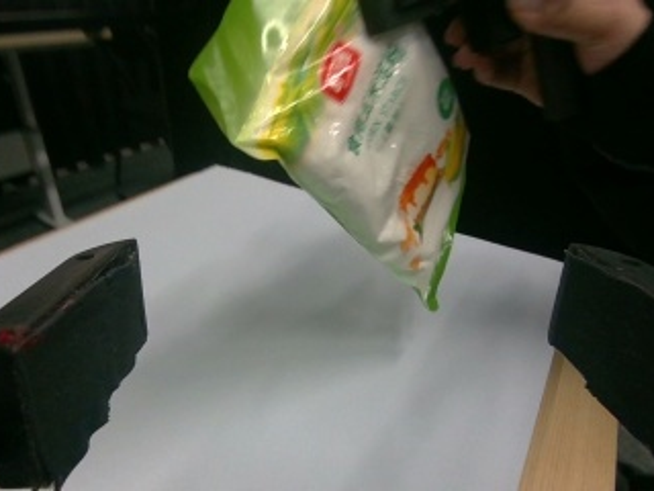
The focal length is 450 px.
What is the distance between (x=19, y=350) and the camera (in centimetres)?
5.5

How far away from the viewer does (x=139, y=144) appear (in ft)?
8.016

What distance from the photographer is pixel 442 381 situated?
1.089ft

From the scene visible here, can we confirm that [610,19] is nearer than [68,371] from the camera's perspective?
No

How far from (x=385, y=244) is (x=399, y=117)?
0.075 meters

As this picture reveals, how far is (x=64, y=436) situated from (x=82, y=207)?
2.101 meters

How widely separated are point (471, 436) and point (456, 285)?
173 mm

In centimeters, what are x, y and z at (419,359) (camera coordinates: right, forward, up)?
(7.2, 35.1, -8.9)

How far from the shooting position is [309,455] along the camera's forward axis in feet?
0.899

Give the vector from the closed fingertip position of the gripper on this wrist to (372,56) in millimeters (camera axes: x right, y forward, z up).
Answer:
(20, 127, 110)

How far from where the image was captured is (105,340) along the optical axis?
0.074 m

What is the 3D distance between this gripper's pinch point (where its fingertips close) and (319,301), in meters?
0.297

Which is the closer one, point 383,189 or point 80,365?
point 80,365

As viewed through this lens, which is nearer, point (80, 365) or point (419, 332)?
point (80, 365)

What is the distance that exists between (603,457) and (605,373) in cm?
28.5

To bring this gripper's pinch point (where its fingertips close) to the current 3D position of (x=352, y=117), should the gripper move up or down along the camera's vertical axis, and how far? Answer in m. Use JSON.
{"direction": "up", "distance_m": 0.074}

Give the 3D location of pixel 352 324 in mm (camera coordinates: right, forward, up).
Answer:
(21, 382, -67)

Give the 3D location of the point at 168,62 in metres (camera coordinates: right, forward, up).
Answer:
(-0.570, 1.564, 0.658)

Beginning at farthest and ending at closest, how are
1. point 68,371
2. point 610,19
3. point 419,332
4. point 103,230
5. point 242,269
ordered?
point 103,230 > point 242,269 > point 419,332 > point 610,19 > point 68,371

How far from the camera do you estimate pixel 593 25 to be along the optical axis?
248 mm

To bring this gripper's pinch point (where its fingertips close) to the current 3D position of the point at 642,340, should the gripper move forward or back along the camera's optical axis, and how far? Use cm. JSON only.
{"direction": "back", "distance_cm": 3.9}

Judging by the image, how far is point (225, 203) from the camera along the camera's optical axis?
1.883 ft

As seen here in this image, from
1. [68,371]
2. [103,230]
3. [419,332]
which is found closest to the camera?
[68,371]

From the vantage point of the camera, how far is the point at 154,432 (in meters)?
0.280

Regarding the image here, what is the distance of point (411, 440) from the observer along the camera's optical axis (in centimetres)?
28.7

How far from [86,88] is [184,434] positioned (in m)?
2.298

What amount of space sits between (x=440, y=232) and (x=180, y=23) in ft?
4.780
